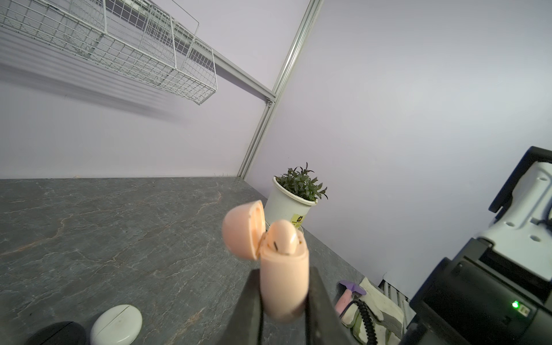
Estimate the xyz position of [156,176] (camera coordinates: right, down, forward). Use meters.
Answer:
(-0.393, 0.019, 0.617)

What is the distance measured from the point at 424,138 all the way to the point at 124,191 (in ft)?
2.949

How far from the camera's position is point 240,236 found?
82 millimetres

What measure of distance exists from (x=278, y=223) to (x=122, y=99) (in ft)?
1.897

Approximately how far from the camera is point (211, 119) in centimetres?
70.2

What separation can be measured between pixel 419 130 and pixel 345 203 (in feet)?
1.137

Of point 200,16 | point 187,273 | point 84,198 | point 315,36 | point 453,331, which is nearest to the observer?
point 453,331

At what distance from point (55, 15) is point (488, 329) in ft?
1.764

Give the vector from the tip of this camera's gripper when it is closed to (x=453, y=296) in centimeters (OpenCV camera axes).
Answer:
(14.5, 4.8, 6.6)

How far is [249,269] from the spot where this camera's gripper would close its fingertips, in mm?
389

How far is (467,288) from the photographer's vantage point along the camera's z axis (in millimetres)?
157

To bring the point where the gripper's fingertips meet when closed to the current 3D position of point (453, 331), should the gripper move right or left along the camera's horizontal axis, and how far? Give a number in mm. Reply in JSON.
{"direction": "right", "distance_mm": 144}

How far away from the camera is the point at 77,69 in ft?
1.293

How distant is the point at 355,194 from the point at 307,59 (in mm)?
574

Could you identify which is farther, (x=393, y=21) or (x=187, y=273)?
(x=393, y=21)

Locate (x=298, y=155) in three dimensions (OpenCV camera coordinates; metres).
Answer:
(0.086, -0.059, 0.860)

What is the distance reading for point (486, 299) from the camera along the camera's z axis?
14.9cm

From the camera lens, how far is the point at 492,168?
57.5 cm

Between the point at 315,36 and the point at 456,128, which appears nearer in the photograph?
the point at 456,128

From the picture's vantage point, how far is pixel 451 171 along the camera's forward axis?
2.032 ft

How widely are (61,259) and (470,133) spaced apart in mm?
994

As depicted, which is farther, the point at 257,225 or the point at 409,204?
the point at 409,204

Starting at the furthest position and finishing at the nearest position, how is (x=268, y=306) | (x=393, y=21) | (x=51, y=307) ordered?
(x=393, y=21) → (x=51, y=307) → (x=268, y=306)

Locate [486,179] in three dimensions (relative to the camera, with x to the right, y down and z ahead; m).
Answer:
(0.623, 0.027, 0.580)

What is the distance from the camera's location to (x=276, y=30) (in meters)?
0.735

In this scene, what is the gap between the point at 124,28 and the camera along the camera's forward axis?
40.5cm

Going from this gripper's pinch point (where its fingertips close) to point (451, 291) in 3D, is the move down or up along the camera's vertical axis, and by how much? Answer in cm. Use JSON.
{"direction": "down", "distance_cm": 4.5}
